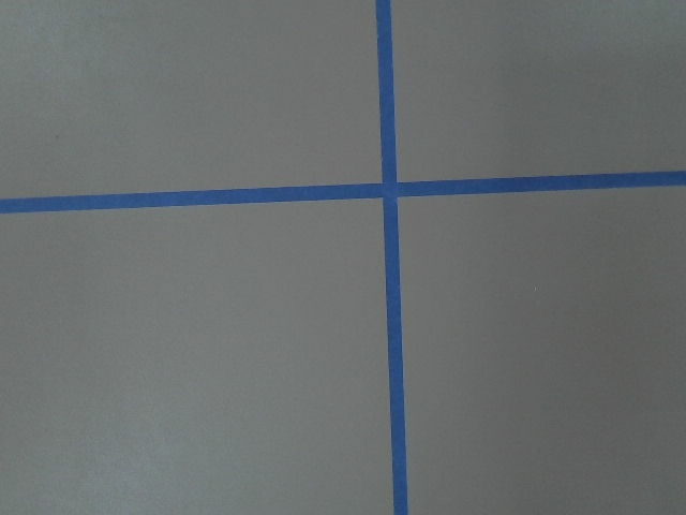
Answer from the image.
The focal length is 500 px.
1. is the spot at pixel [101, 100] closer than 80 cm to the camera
yes
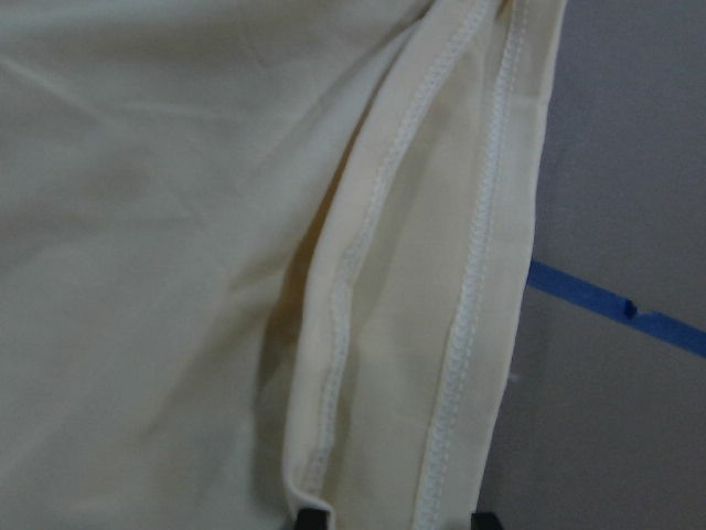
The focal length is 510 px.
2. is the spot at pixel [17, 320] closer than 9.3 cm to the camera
no
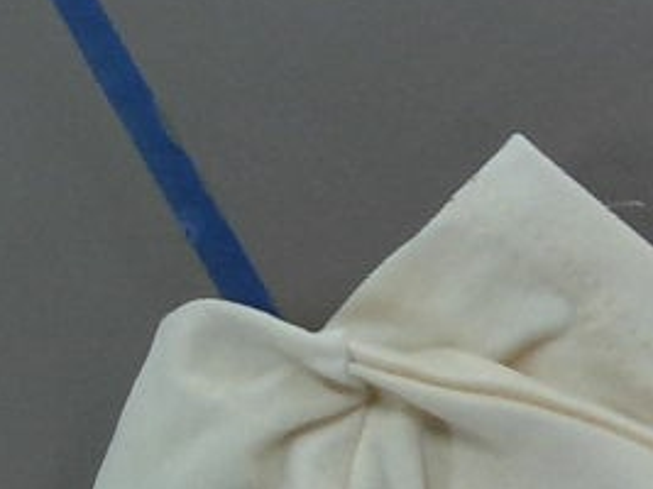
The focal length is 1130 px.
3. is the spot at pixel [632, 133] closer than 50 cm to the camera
yes
